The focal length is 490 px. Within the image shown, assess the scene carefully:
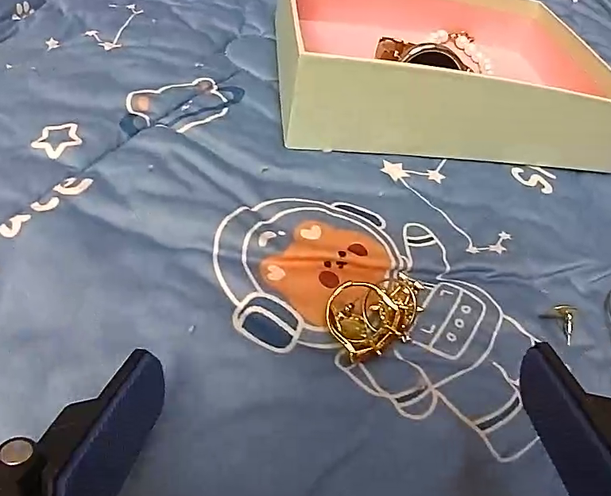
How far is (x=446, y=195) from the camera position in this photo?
8.34 inches

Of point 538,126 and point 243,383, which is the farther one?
point 538,126

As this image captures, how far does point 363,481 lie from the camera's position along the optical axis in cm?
11.9

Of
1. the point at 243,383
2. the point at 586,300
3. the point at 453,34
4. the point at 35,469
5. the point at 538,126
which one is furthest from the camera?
the point at 453,34

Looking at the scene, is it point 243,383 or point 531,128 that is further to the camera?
point 531,128

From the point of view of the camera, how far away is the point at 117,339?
0.444 feet

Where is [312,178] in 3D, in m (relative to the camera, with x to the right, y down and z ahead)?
(0.003, -0.029, 0.204)

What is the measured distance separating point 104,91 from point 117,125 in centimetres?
3.0

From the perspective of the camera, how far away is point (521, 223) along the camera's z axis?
0.207m

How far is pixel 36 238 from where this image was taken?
15.2 cm

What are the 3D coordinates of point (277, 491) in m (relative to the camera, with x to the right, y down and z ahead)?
(-0.008, 0.063, 0.114)

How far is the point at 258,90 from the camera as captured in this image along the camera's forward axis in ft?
0.814

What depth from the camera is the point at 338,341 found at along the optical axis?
151 millimetres

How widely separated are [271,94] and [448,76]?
9.5 cm

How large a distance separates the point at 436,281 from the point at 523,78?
8.82 inches

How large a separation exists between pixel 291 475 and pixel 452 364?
0.213 feet

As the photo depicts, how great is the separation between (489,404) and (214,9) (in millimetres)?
292

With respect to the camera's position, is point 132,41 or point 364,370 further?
point 132,41

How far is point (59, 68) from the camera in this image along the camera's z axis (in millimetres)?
220

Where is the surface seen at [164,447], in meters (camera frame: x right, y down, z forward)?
(-0.037, 0.052, 0.117)

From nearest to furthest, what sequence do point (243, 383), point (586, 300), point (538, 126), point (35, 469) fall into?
point (35, 469) → point (243, 383) → point (586, 300) → point (538, 126)

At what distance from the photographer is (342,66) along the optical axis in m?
0.188

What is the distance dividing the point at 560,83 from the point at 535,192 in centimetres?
12.8
